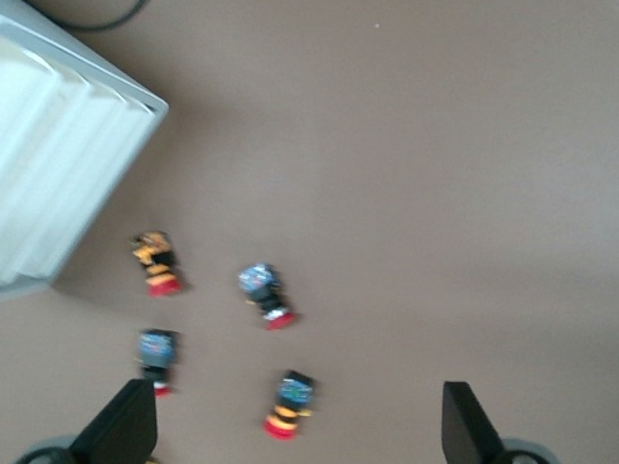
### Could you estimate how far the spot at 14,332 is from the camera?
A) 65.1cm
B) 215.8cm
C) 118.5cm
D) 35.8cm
A

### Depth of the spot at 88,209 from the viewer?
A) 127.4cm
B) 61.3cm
B

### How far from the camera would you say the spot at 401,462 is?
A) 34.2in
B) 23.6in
B

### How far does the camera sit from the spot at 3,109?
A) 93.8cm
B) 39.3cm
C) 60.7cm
B

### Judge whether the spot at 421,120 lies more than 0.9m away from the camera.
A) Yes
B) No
B

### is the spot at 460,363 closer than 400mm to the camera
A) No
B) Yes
A

